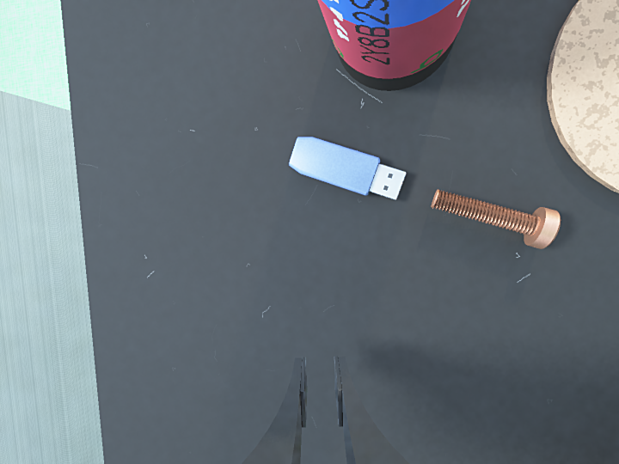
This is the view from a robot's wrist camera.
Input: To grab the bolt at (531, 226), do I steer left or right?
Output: right
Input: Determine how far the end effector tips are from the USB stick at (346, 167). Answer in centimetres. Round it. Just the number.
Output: 8
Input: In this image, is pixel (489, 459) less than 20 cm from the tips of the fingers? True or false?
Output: true
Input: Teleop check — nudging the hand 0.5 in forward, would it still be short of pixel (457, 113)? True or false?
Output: true
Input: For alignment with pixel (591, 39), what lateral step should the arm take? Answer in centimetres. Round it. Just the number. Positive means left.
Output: -10
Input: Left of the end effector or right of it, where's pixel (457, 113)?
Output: right
